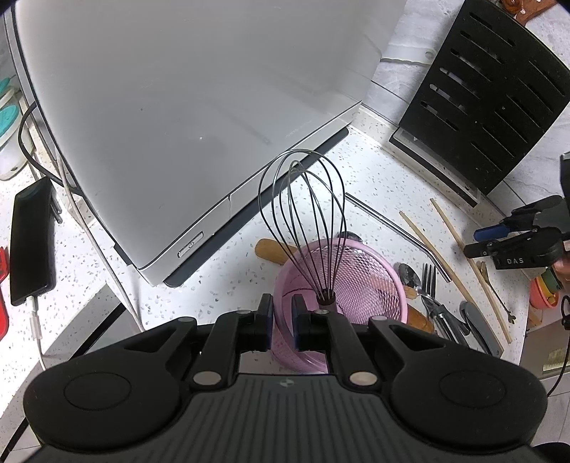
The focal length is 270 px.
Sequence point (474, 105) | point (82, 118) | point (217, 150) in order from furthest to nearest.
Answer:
point (474, 105), point (217, 150), point (82, 118)

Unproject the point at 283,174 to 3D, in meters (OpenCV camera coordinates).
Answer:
(-0.003, -0.071, 0.293)

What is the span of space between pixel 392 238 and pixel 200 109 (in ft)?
0.864

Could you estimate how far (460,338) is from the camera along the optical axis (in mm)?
244

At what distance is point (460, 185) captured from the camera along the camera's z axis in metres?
0.311

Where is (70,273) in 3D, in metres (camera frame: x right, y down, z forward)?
(-0.227, 0.038, 0.211)

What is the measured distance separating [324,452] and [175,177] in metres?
0.147

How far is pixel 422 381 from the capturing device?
0.168 ft

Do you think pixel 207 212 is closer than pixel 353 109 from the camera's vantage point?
Yes

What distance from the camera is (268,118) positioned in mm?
184

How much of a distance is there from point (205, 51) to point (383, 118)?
35.2 cm

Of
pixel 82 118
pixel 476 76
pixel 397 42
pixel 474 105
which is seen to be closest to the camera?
pixel 82 118

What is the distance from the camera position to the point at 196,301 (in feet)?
0.755

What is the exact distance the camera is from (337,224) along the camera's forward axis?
0.987ft

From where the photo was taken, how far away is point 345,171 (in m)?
0.347

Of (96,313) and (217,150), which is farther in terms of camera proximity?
(96,313)

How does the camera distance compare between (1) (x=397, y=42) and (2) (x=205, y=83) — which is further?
(1) (x=397, y=42)

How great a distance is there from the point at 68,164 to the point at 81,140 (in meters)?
0.014

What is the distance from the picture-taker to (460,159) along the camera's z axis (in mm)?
284

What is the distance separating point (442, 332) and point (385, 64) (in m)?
0.363

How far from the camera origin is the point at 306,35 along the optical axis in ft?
0.458

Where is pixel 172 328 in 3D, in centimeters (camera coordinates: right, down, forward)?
(-3.9, 3.1, 8.1)

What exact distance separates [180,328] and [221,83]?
0.117 metres
